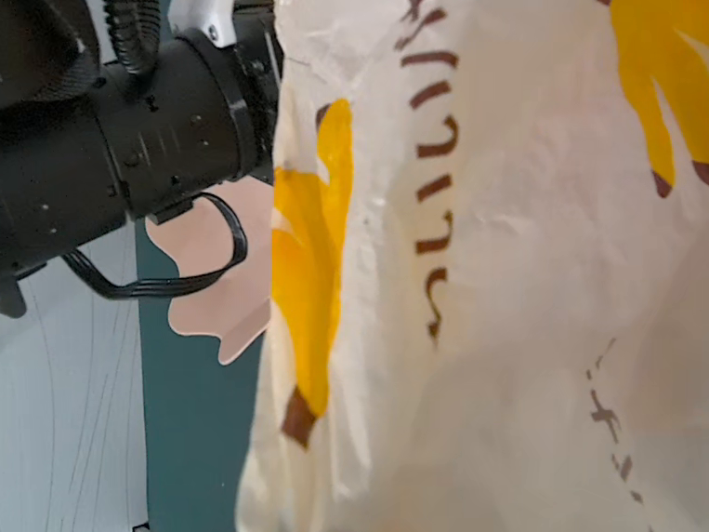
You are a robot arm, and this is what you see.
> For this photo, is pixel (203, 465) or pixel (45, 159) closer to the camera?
Pixel (45, 159) is closer.
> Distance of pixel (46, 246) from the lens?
Around 8.2 inches.
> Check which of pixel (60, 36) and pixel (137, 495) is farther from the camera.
My answer is pixel (137, 495).
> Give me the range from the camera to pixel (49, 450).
I'd say 28.8 inches.
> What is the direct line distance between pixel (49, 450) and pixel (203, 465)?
They're about 8.7 inches apart.
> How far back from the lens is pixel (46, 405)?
It's about 28.9 inches away.
